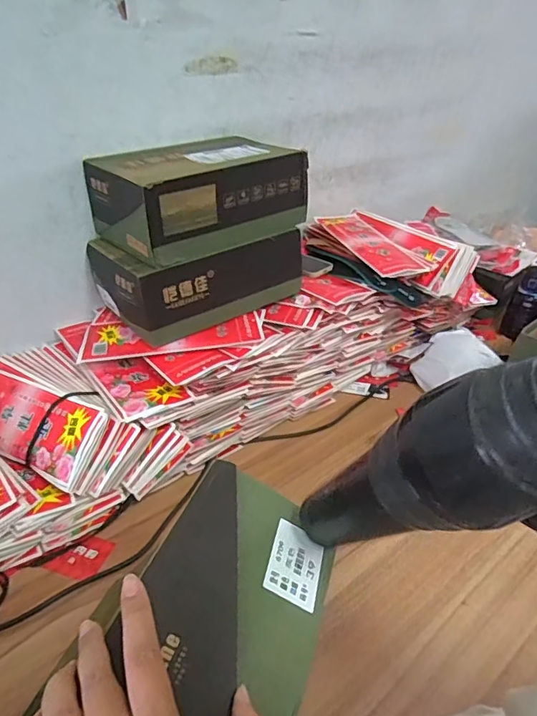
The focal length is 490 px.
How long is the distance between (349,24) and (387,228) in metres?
0.432

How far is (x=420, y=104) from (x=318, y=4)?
45.9 centimetres

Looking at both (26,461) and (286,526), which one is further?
(26,461)

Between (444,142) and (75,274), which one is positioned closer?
(75,274)

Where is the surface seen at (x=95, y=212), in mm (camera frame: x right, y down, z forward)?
(-293, -247, 839)

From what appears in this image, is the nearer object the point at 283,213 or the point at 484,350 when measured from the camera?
the point at 283,213

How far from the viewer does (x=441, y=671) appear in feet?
2.044

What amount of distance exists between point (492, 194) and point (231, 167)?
1.281 m

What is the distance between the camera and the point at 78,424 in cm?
70.9

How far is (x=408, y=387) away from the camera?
1.107m

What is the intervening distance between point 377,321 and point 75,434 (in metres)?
0.632

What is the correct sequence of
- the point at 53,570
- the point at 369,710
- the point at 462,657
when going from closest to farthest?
the point at 369,710 < the point at 462,657 < the point at 53,570

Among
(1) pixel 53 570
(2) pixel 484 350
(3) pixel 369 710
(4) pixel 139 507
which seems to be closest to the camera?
(3) pixel 369 710

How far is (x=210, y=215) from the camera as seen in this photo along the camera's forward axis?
75.6 centimetres

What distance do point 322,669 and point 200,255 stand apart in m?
0.599

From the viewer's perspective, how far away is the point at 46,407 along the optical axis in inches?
29.29

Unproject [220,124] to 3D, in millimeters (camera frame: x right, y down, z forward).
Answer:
(-90, -443, 940)

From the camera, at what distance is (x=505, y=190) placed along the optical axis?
1.710m

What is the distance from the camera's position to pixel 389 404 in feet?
3.462

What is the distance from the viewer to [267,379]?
89.4 centimetres

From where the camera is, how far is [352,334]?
1.010 metres

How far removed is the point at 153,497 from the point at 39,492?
0.174 metres

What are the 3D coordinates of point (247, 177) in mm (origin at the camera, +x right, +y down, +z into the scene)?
(-33, -281, 768)
